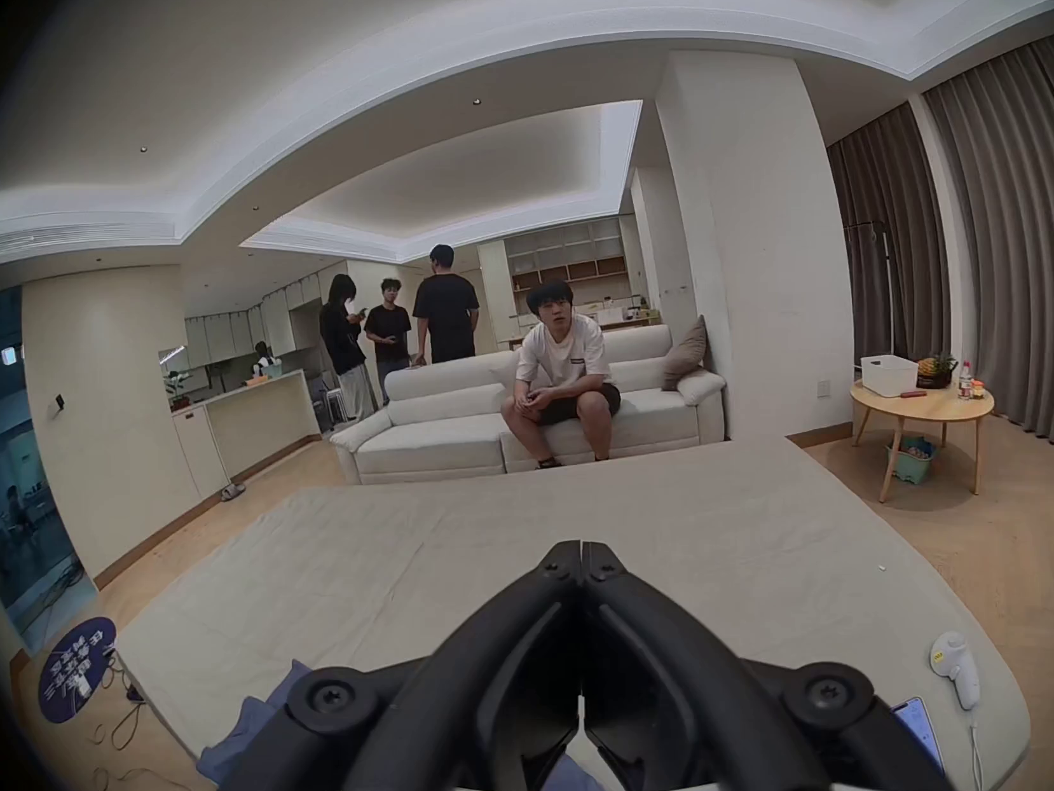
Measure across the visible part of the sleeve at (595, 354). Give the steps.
Physical span ≈ 28.3 cm
Edge pixels: (591, 320), (598, 374)
Span in the image = √((598 − 591)² + (374 − 320)²) = 54 px
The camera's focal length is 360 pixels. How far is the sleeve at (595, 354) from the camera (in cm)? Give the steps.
Depth = focal length × physical span ÷ span in the image = 360 × 28.3 ÷ 54 = 188.7 cm
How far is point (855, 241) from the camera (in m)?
2.694
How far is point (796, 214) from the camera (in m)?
1.548
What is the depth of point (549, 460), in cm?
205.3
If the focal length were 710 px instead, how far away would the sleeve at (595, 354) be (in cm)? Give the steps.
Depth = focal length × physical span ÷ span in the image = 710 × 28.3 ÷ 54 = 372.1 cm
